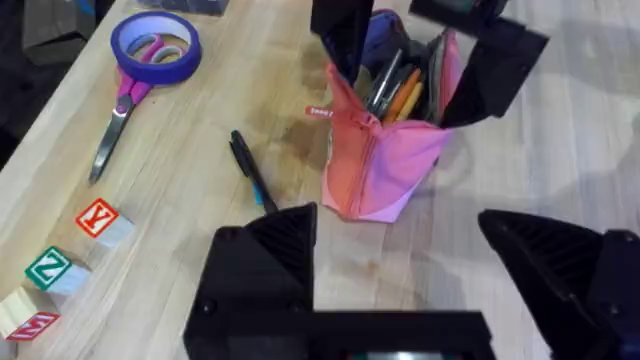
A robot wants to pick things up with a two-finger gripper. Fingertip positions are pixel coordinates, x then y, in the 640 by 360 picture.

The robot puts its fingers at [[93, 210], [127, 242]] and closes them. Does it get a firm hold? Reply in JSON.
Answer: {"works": true}

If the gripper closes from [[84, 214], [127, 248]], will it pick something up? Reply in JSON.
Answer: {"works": true}

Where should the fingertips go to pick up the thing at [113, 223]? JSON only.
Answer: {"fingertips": [[72, 223], [148, 230]]}

